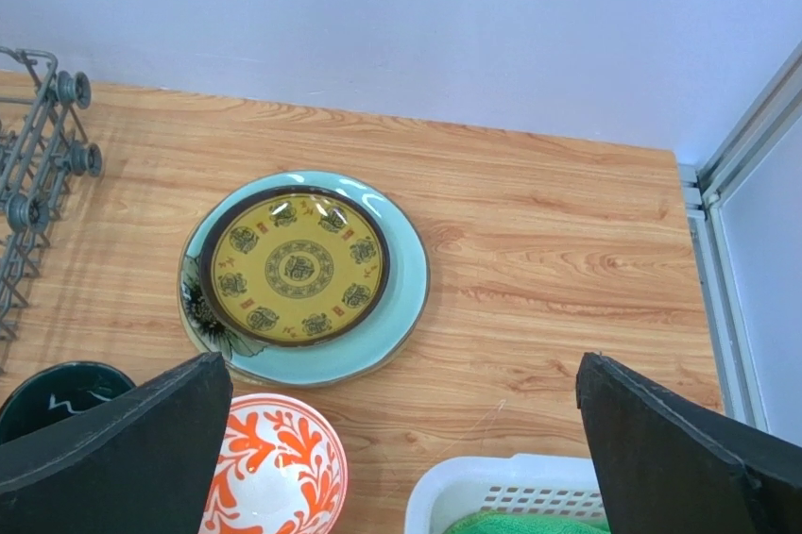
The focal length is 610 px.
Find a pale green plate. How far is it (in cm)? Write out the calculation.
Position in the image: (400, 296)
Endpoints: (179, 278), (429, 278)
Span in the image = 429 − 179 = 250 px
Actual span ≈ 19.8 cm
Distance from the camera = focal length × actual span / span in the image = 610 × 19.8 / 250 = 48.3 cm
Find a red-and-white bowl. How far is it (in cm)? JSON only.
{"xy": [272, 480], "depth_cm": 43.0}
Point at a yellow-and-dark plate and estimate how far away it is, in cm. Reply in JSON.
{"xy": [298, 268], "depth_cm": 50.1}
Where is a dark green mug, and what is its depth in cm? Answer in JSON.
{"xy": [52, 395], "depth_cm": 38.8}
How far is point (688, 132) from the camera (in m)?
0.622
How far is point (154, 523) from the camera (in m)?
0.106
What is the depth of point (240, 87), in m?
0.606
